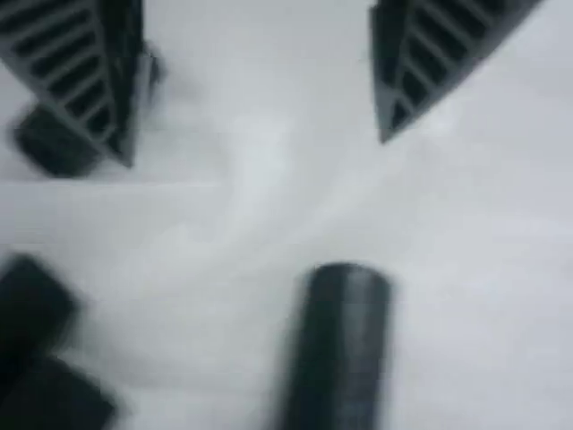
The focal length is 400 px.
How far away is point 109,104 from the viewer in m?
0.084

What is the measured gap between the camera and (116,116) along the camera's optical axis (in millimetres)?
87

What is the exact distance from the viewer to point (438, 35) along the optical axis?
67 millimetres

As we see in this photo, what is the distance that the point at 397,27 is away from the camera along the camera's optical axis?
73 mm

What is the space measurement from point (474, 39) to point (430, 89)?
13 millimetres

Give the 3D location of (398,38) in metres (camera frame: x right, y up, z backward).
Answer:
(0.018, 0.032, -0.073)

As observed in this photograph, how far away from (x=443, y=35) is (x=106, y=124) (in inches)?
2.77

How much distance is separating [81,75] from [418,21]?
6.2 cm

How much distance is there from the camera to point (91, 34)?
0.235 ft

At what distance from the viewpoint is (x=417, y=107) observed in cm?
8.0

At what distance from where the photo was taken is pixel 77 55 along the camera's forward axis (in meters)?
0.074

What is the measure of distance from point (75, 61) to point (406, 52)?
60mm

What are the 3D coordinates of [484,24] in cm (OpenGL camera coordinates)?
(2.9, 2.9, -6.1)

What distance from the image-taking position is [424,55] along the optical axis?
72mm

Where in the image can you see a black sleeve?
(339,349)
